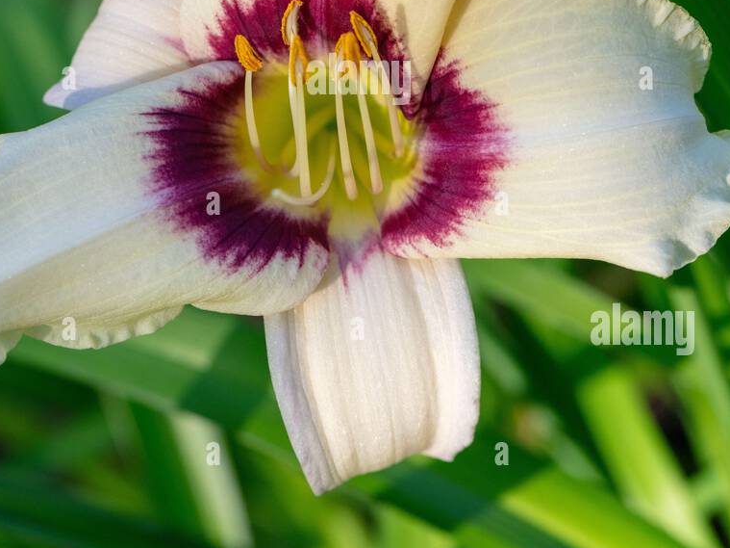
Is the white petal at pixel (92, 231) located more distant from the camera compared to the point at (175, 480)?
no

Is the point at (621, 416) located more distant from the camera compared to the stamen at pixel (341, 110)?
yes

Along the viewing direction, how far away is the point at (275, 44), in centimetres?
Somewhere near 27.3 cm.

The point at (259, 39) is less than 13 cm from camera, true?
no

